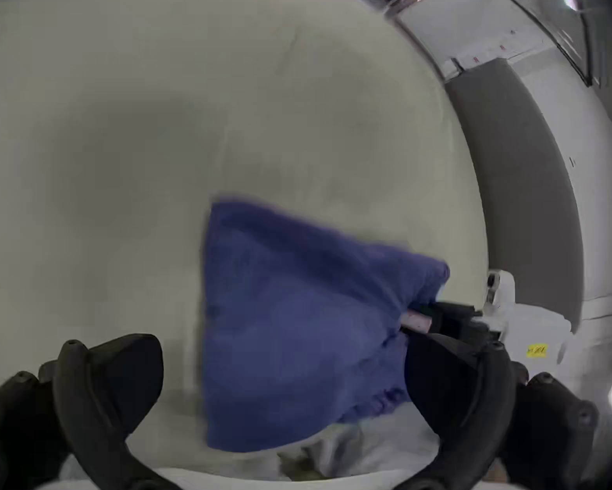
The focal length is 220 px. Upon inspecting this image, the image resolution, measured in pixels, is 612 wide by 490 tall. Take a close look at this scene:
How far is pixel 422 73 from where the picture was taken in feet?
2.051

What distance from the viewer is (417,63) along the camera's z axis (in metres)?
0.641

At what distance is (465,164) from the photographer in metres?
0.700

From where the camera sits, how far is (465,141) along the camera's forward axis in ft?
2.867
